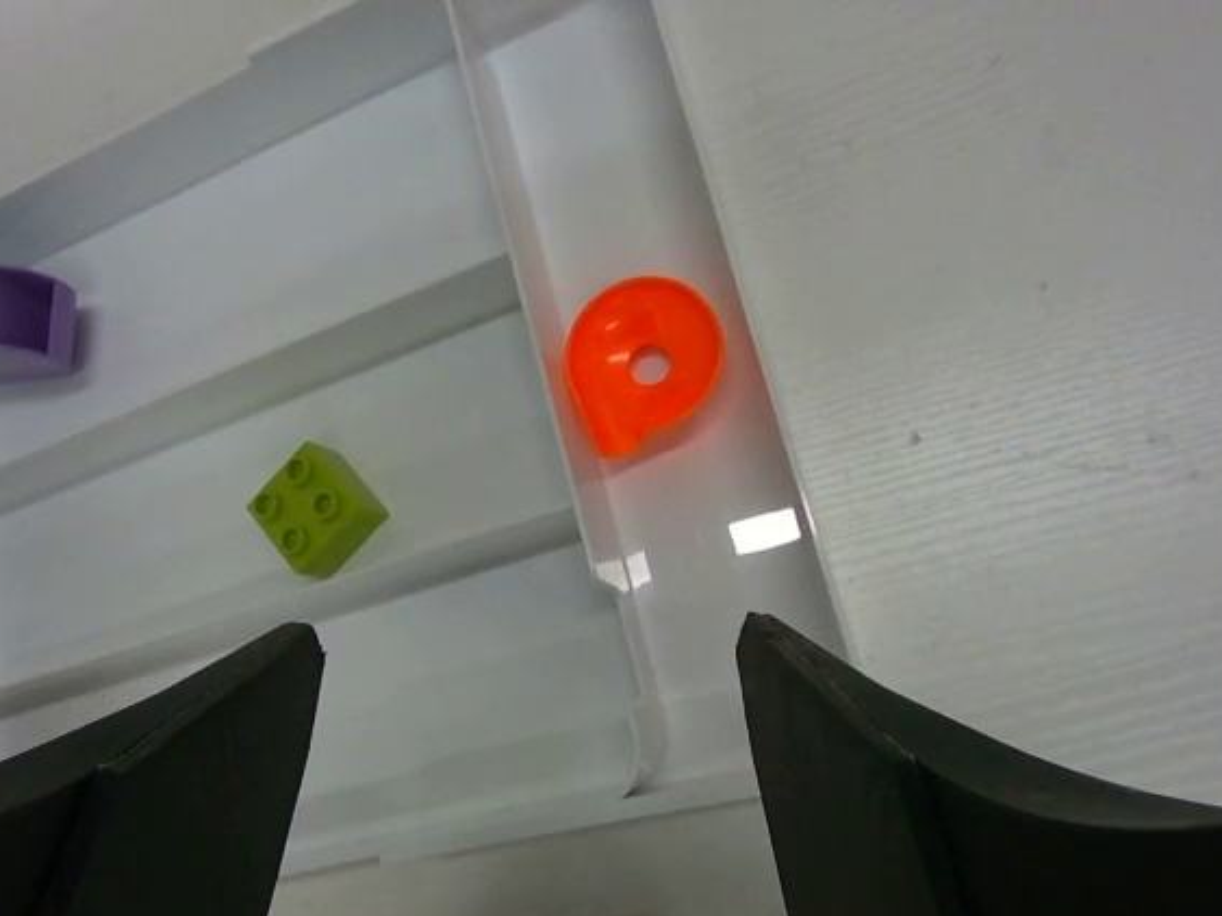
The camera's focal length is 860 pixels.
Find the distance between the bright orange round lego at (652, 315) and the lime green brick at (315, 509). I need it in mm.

121 mm

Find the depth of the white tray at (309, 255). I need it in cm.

31.4 cm

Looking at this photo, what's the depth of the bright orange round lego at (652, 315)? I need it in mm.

254 mm

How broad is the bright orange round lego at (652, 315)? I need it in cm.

4.7 cm

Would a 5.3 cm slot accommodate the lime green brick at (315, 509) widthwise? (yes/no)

yes

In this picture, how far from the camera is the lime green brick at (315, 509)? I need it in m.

0.273 m

